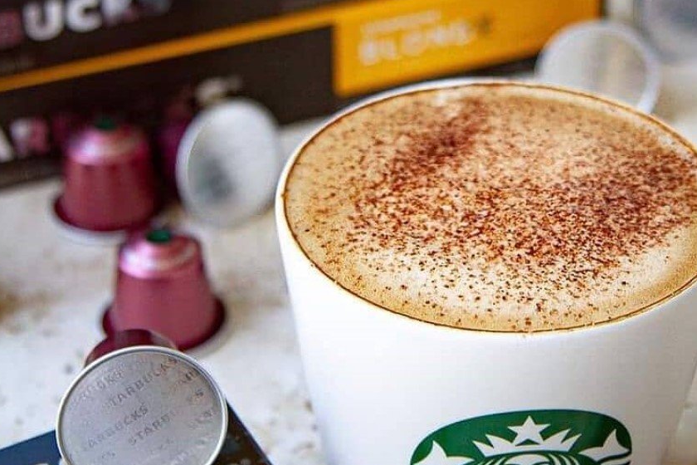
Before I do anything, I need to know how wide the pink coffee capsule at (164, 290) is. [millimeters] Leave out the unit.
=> 31
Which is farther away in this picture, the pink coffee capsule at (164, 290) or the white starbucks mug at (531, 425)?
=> pink coffee capsule
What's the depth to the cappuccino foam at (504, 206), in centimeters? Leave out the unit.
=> 44.2
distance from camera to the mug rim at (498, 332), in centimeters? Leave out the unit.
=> 41.2
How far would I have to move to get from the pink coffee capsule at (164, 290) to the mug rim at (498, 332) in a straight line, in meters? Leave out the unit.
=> 0.146
